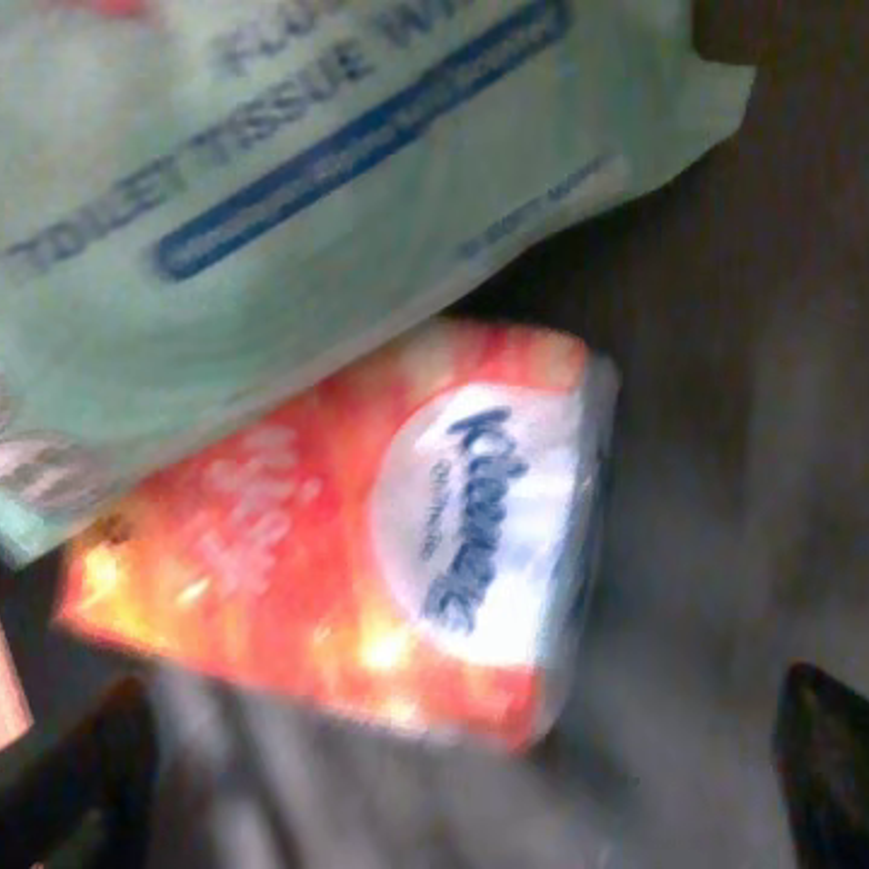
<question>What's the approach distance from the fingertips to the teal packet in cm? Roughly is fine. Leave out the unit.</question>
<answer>1</answer>
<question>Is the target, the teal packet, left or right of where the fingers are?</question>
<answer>left</answer>
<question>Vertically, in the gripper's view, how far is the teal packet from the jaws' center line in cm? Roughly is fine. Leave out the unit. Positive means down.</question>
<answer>-6</answer>
